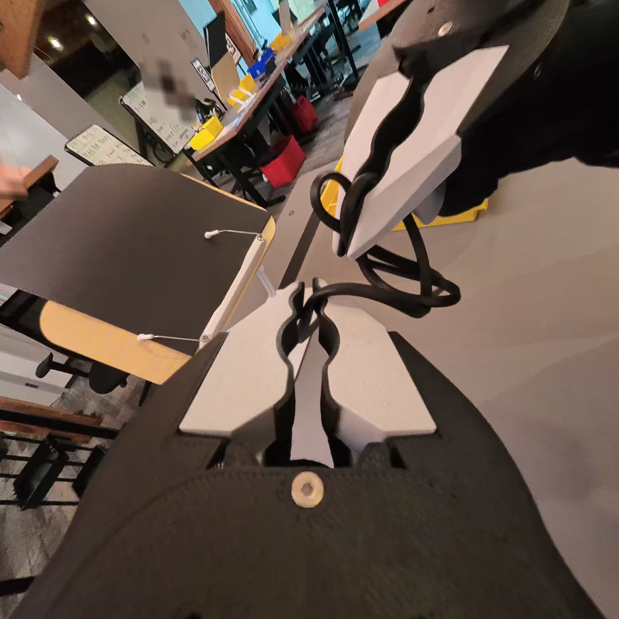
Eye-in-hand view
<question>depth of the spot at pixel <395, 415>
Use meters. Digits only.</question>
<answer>0.067</answer>
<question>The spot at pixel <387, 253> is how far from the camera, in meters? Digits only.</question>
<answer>0.137</answer>
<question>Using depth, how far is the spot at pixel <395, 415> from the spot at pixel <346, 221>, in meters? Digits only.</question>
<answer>0.088</answer>
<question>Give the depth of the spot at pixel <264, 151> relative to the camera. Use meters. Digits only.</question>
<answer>2.780</answer>
